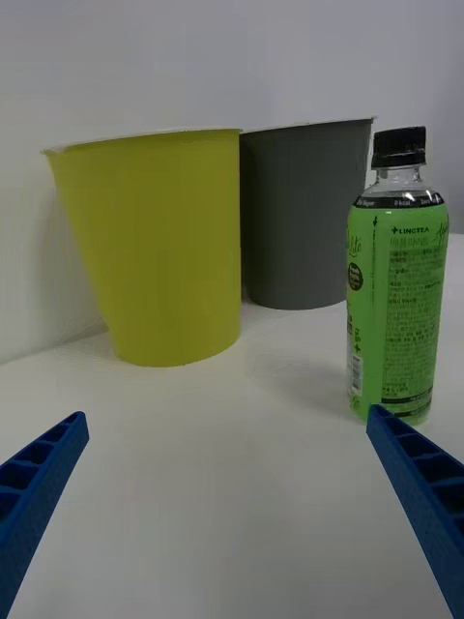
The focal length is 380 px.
Input: what is distance of the spot at x=258, y=97 to the camera
Output: 569 mm
Input: What is the depth value of the spot at x=97, y=114?
Output: 451 mm
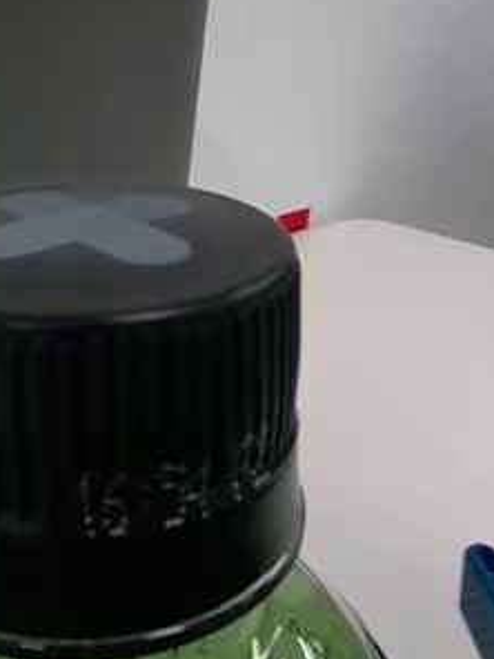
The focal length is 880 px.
Input: what is distance of the spot at x=234, y=130 to the camera
Output: 604 mm
Input: What is the depth value of the spot at x=170, y=65?
Output: 279 mm
